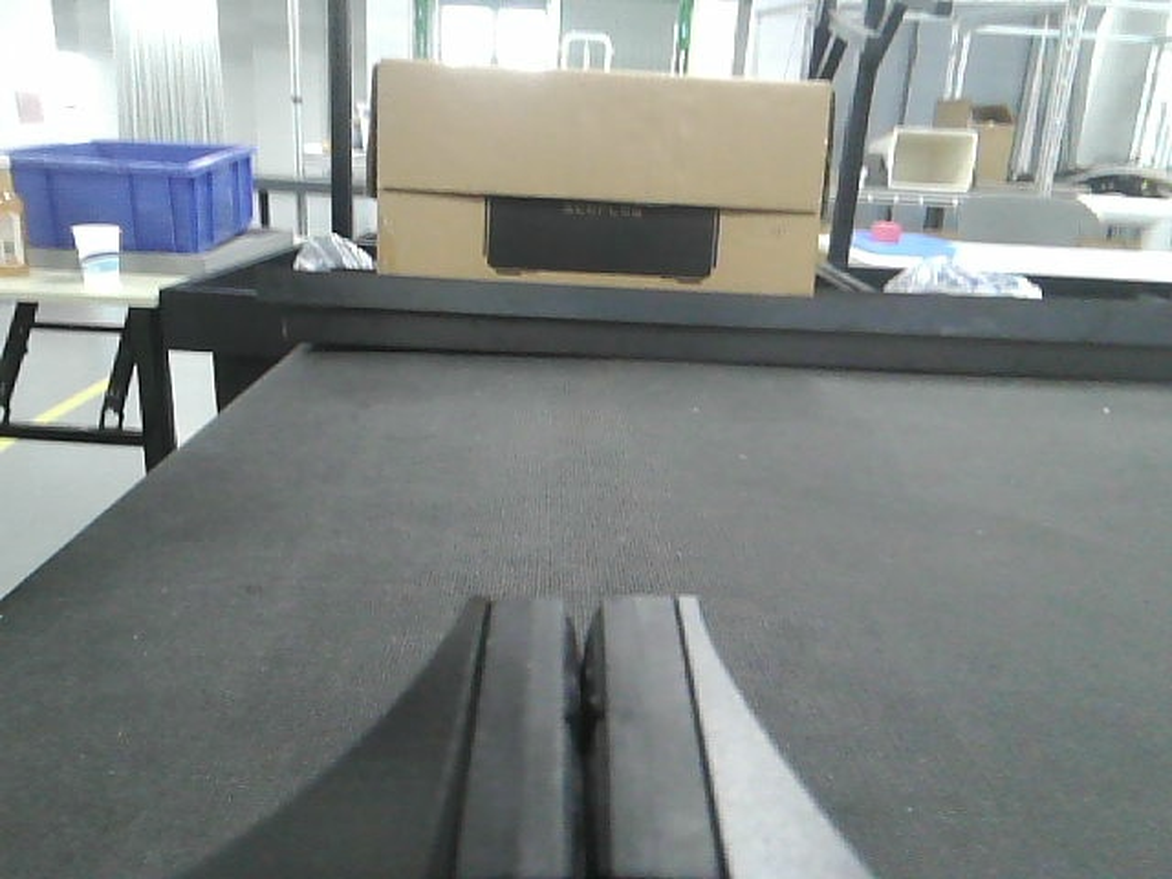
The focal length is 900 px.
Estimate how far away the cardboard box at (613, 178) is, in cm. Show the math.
Physical size ≈ 46.0 cm
Edges: (376, 166), (823, 190)
Size in pixels = sqrt((823 - 376)^2 + (190 - 166)^2) = 448 px
Distance = focal length * physical size / size in pixels = 900 * 46.0 / 448 = 92.4 cm
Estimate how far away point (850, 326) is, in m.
0.922
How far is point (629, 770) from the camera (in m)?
0.080
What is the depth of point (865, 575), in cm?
50.1
